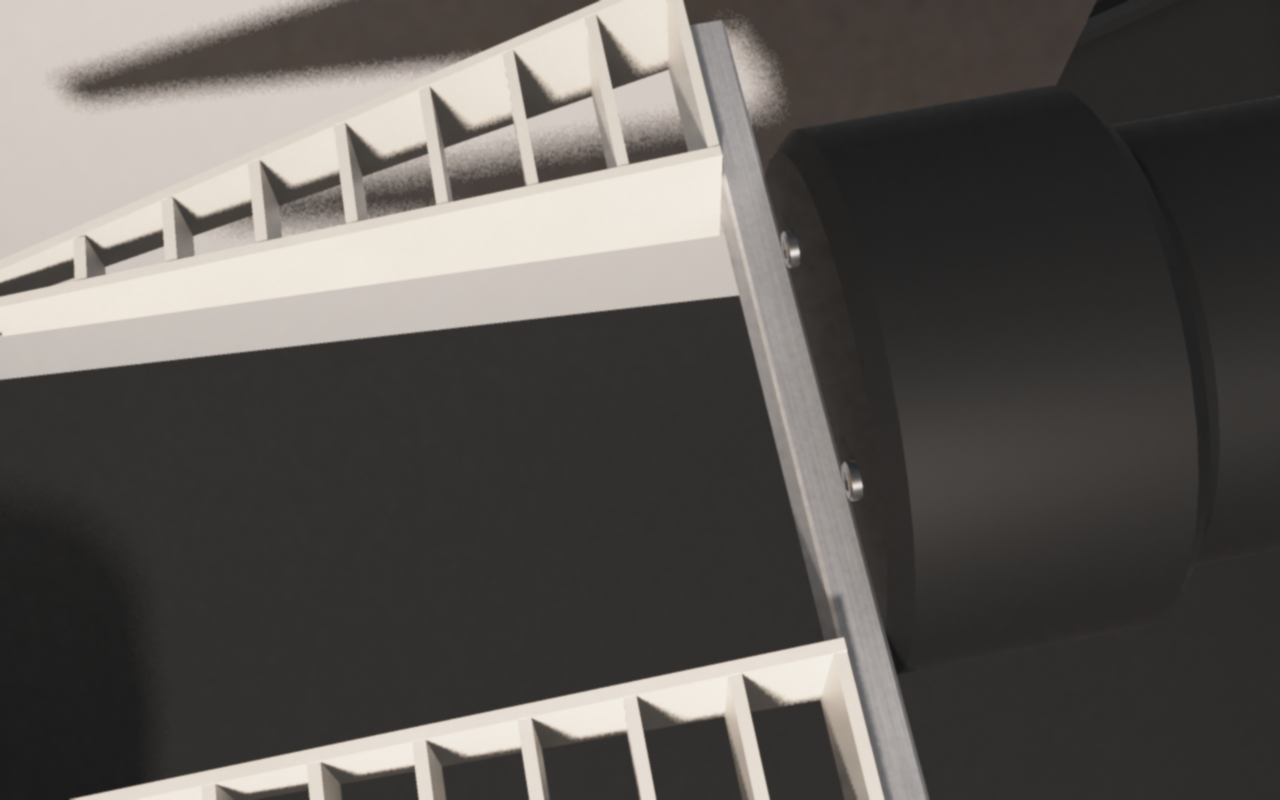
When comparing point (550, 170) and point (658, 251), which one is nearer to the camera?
point (550, 170)

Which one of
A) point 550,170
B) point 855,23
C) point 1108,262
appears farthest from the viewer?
point 550,170

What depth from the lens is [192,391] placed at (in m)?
0.432

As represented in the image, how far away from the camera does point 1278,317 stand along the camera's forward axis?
19.2 cm

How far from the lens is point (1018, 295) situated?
0.605ft

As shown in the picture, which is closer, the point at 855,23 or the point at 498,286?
the point at 855,23

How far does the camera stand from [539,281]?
1.369 ft

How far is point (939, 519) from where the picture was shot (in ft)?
0.608

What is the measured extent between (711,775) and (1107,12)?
246 millimetres

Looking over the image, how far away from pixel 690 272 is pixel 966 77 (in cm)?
10.3

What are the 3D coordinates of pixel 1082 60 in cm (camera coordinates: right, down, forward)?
(12.9, -9.9, 46.9)

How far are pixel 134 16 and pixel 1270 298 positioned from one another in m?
0.199

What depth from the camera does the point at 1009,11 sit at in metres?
0.323

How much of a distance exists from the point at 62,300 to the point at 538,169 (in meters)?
0.151

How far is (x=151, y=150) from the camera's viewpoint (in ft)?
1.088

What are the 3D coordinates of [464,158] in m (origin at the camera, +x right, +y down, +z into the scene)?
(-0.038, -0.053, 0.351)

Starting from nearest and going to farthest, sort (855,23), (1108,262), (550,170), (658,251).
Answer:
(1108,262), (855,23), (550,170), (658,251)

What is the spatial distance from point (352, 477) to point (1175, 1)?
27.4 cm

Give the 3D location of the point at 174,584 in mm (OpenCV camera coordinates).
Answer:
(-120, 47, 414)

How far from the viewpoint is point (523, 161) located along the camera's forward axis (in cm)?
22.7

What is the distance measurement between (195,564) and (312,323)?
0.069 metres

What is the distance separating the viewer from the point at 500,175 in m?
0.361
